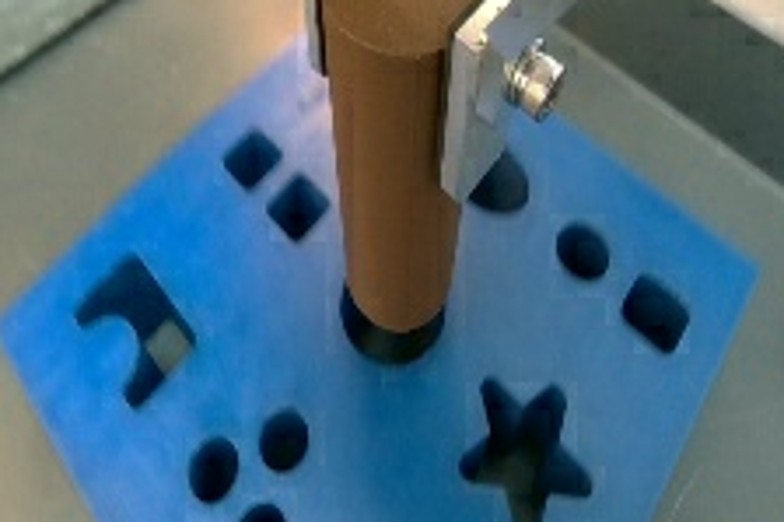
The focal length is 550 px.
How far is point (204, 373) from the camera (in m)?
0.214
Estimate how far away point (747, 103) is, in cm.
29.6
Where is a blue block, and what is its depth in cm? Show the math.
Pixel: (257, 481)
Endpoints: (70, 253), (650, 514)
Apparent size = sqrt((650 - 70)^2 + (514 - 253)^2) = 636 px
True size ≈ 24.4 cm
Distance = focal length * true size / apparent size = 550 * 24.4 / 636 = 21.1 cm
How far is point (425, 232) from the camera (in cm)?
15.0
